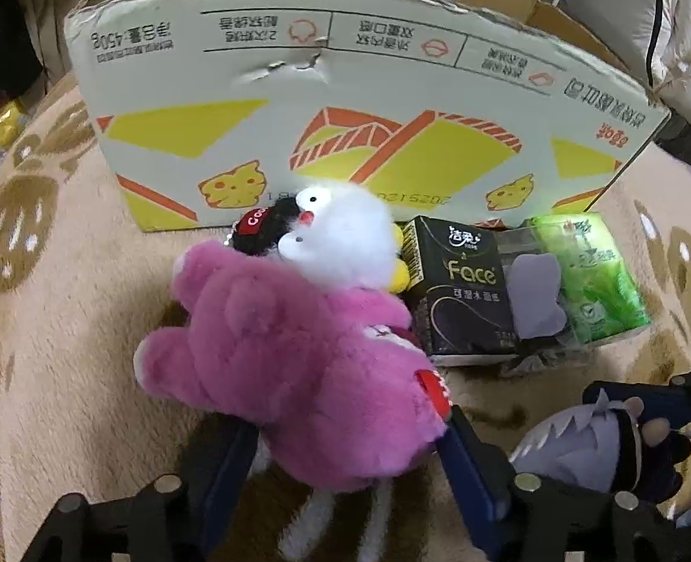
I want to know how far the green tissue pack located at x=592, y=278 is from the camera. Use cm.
14.8 cm
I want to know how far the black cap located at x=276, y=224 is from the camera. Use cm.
12.5 cm
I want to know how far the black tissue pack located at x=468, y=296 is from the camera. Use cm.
14.3 cm
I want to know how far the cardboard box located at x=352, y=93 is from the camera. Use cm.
10.5 cm
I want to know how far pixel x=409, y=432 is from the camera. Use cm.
9.4 cm
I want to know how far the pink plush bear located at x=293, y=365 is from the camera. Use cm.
9.6 cm
